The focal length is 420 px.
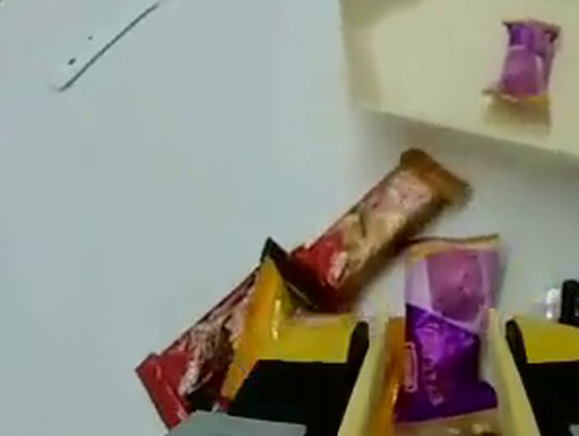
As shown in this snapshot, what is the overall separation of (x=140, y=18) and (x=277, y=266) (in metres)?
0.321

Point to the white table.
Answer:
[67, 211]

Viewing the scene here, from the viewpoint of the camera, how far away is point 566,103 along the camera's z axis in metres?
0.186

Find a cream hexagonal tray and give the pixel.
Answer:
(401, 44)

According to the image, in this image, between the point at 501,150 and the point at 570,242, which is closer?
the point at 570,242

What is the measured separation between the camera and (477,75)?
212mm

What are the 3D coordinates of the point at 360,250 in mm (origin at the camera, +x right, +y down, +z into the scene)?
(29, 13, 170)

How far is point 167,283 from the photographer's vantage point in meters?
0.204

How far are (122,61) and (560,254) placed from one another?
351 millimetres

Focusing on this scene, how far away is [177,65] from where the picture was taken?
0.978ft

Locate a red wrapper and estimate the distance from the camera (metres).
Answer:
(195,358), 0.166 metres

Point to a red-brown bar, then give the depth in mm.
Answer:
[379, 226], 173 mm

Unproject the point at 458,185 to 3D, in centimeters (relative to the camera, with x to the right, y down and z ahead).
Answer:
(7.7, -1.4, 17.8)

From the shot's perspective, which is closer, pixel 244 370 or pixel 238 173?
pixel 244 370

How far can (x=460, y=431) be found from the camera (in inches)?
5.28

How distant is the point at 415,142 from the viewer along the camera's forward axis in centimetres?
20.5

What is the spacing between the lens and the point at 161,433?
168 millimetres

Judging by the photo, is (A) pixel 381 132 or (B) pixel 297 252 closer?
(B) pixel 297 252

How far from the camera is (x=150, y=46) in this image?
0.327 meters

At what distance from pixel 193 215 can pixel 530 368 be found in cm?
18.2

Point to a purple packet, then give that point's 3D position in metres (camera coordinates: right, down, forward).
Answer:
(450,328), at (0.055, 0.042, 0.139)

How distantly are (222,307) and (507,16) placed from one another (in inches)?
10.15
